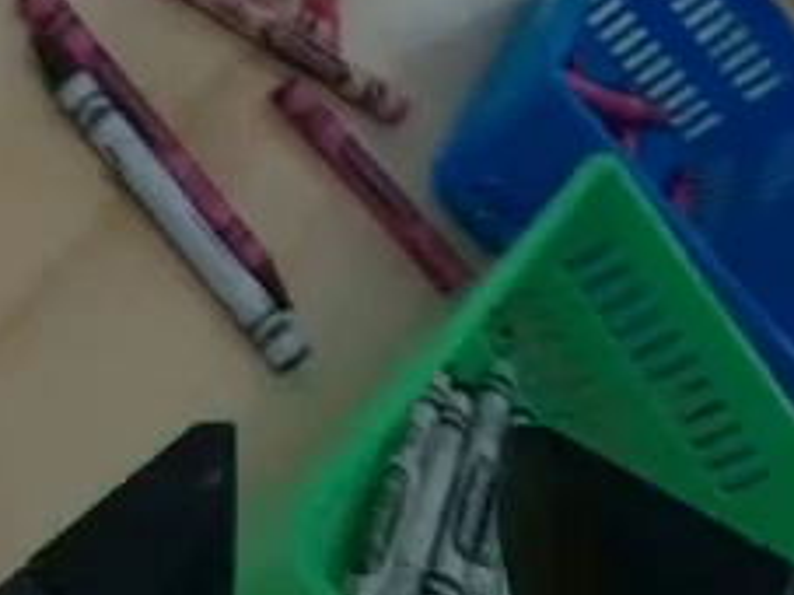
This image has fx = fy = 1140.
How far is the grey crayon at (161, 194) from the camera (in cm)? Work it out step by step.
Actual size ≈ 9.1 cm
Edge pixels: (36, 40), (299, 363)
Size in pixels = √((299 - 36)² + (363 - 40)²) = 417 px
Distance from the camera = focal length · actual size / size in pixels = 1140 · 9.1 / 417 = 24.9 cm
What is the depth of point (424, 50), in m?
0.345
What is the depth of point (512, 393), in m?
0.288
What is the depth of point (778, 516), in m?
0.280
